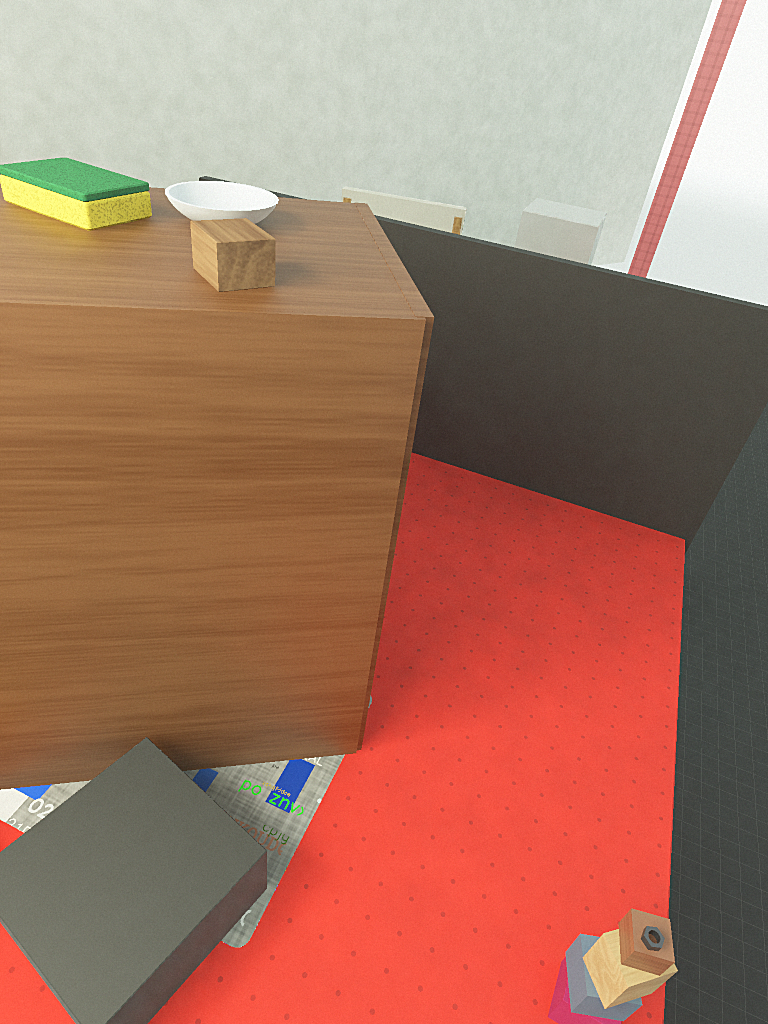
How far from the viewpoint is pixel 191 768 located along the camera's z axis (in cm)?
68.8

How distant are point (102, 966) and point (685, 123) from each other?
256.7 cm

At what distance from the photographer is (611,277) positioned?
929mm

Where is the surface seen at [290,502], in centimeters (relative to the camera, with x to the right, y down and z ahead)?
(-7.0, -0.7, 48.8)

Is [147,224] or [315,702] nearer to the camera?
[147,224]

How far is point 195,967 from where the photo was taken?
0.550 meters

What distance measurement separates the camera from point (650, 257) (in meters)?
2.351

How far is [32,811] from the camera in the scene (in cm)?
63.9

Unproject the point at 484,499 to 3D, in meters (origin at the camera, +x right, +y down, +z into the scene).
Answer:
(0.176, -0.022, 1.136)

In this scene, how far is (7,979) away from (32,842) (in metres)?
0.110

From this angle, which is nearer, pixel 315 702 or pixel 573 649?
pixel 315 702

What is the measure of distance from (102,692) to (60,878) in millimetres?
147

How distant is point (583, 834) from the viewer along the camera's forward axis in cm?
68.5

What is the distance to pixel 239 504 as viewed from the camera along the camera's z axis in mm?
481

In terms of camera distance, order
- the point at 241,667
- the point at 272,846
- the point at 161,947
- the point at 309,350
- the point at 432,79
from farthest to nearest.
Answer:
the point at 432,79, the point at 272,846, the point at 241,667, the point at 161,947, the point at 309,350

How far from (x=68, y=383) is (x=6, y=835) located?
47.7cm

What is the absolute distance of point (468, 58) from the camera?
10.807 feet
